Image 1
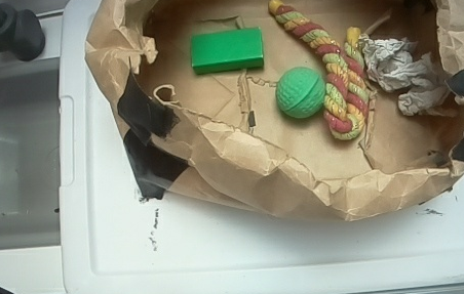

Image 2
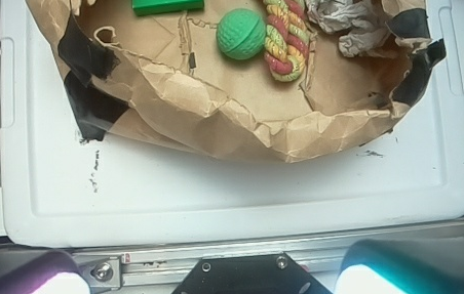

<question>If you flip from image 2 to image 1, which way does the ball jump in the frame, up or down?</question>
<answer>down</answer>
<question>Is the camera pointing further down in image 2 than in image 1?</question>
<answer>yes</answer>
